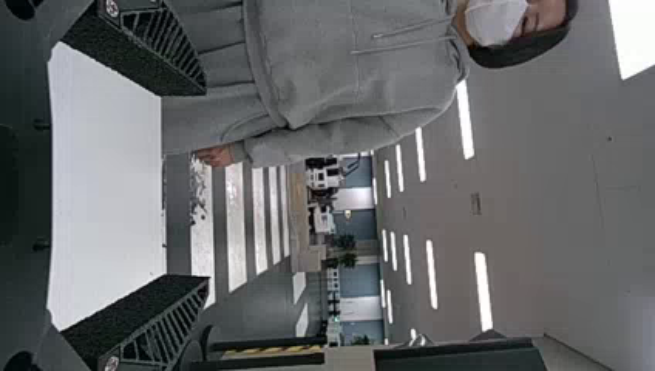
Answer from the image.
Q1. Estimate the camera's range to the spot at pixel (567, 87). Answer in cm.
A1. It's about 237.3 centimetres away.

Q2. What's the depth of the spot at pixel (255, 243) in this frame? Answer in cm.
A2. 403.7 centimetres.

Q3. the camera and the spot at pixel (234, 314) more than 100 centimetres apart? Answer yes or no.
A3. Yes

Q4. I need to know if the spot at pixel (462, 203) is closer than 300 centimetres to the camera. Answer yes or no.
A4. No

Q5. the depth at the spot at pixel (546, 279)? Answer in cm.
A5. About 272.9 centimetres.

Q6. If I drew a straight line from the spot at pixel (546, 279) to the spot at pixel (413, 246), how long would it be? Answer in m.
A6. That's roughly 5.142 metres.

